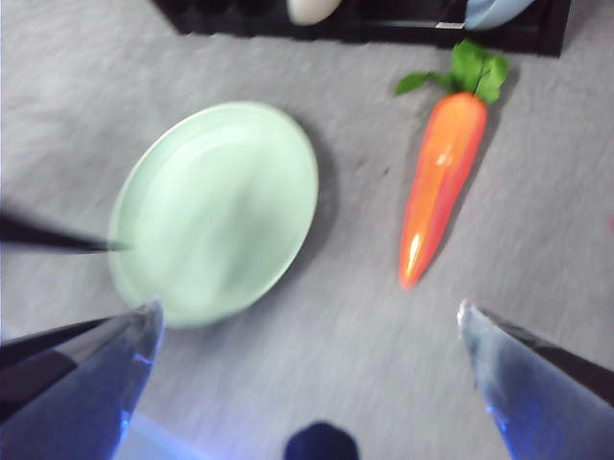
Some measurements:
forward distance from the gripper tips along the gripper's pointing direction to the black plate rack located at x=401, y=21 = 29.7 cm
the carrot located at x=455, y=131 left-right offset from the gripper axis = right by 10.0 cm
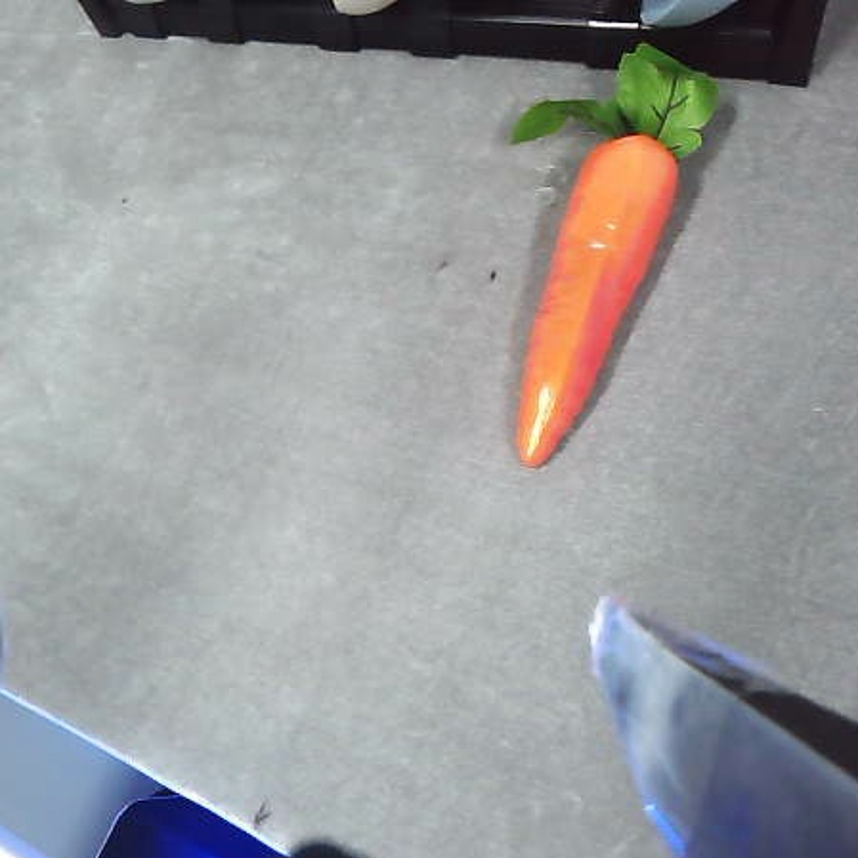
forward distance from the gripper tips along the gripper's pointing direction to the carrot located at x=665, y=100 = 27.4 cm
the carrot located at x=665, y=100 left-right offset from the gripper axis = right by 15.1 cm
